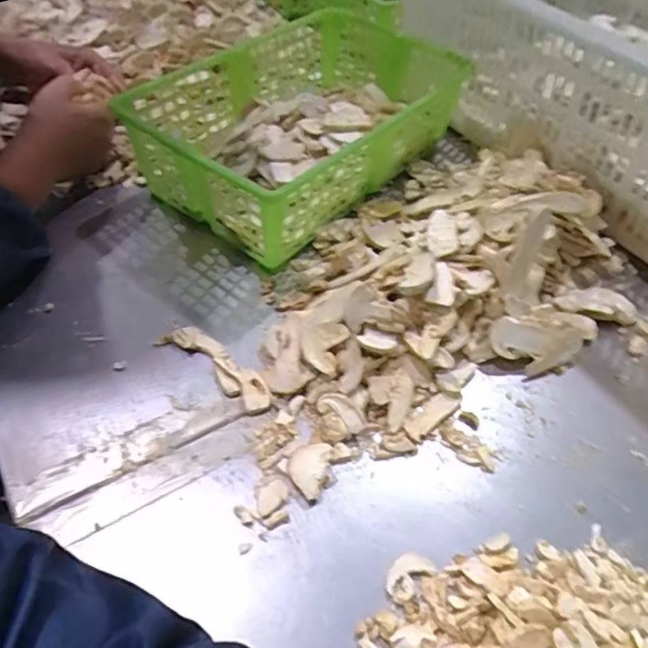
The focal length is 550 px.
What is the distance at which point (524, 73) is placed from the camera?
0.57 meters

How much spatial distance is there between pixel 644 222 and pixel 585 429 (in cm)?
23.2

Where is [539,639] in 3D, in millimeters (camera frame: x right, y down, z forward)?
(125, 183, 319)

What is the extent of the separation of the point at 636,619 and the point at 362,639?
0.17 m

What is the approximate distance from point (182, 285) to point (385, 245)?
20.3 cm

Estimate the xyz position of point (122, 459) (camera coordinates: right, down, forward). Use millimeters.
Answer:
(-148, 99, 405)

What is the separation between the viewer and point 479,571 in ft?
1.15

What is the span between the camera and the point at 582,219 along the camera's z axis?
1.823 ft

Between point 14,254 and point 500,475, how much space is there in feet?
1.45

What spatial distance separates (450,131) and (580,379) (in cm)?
36.8

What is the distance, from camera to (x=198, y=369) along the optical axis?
0.45m

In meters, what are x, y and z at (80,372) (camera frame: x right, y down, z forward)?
(-0.200, 0.039, 0.453)

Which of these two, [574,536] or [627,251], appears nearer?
[574,536]

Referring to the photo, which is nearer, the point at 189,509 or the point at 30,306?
the point at 189,509

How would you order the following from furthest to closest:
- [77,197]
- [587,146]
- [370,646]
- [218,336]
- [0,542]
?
1. [77,197]
2. [587,146]
3. [218,336]
4. [370,646]
5. [0,542]

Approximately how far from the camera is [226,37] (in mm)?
759

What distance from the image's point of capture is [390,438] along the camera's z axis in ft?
1.36

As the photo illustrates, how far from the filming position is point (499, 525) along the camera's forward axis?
381 mm

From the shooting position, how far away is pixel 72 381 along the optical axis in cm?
44.7

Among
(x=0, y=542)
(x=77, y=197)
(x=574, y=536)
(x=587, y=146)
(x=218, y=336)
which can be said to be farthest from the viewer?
(x=77, y=197)

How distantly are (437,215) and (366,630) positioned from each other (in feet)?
1.12

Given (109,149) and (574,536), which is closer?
(574,536)

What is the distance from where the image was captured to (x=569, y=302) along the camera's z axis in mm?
513
